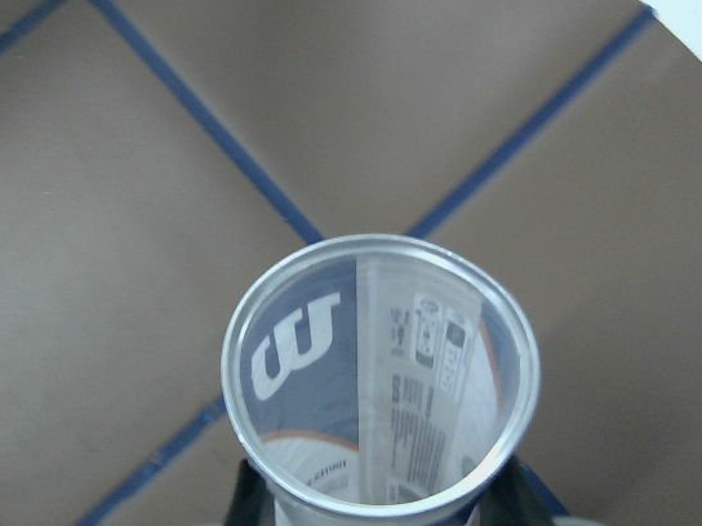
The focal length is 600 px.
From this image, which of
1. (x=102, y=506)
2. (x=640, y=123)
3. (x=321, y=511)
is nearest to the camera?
(x=321, y=511)

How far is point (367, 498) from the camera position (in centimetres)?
21.9

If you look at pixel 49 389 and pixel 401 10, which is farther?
pixel 401 10

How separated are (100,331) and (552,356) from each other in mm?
250

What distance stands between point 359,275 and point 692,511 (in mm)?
274

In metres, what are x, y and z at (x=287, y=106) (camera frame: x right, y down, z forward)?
(-0.037, -0.090, 0.345)

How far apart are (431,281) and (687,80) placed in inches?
11.16

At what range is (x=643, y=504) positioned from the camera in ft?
1.048

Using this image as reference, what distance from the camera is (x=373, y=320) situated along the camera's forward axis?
0.558 ft

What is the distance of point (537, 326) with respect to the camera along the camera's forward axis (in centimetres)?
33.1

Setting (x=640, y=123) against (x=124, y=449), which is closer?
(x=124, y=449)

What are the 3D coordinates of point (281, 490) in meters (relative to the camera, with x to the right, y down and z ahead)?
(-0.015, 0.049, 0.128)

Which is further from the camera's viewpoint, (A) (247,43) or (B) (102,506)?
(A) (247,43)

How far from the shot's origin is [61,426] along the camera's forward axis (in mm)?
320

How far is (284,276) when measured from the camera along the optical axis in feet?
0.504

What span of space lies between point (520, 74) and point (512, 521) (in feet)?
0.921

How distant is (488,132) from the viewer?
0.344m

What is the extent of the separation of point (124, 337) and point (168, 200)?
0.080 m

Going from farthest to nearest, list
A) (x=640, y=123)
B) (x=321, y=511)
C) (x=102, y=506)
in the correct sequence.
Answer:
(x=640, y=123)
(x=102, y=506)
(x=321, y=511)

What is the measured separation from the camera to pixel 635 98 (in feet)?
1.142

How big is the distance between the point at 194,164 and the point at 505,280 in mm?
187

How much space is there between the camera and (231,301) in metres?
0.330

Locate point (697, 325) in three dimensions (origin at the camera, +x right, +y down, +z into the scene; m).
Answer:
(0.191, 0.035, 0.332)
